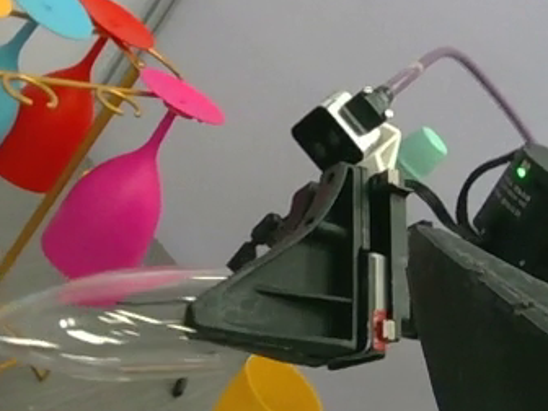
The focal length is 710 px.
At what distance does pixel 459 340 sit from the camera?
0.124 m

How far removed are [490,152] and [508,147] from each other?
2.1 cm

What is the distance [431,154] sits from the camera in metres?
0.710

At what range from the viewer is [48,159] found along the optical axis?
594 mm

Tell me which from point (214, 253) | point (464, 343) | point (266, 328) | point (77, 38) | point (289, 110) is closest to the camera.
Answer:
point (464, 343)

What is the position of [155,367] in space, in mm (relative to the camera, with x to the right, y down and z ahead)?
(-58, 78, 342)

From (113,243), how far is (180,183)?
0.522m

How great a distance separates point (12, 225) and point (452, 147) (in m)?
0.555

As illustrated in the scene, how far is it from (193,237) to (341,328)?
2.403 feet

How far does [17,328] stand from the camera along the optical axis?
321 millimetres

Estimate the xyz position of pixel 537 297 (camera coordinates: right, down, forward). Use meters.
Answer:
(0.037, 0.013, 0.104)

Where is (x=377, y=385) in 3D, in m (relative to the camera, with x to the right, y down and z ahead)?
(0.131, 0.232, 0.947)

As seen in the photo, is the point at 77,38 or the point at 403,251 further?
the point at 77,38

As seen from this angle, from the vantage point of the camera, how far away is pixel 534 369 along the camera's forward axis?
9.7 cm

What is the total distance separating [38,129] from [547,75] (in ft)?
1.906

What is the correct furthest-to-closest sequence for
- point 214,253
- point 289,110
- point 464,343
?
point 214,253 > point 289,110 > point 464,343

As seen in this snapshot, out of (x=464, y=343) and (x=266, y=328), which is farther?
(x=266, y=328)

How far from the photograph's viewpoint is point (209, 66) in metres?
1.043

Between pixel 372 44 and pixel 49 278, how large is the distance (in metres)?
0.506

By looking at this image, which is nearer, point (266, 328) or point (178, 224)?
point (266, 328)

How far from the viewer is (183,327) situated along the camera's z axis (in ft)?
1.105

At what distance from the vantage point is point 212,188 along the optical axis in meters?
1.051

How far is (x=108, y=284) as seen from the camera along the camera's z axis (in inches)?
13.34
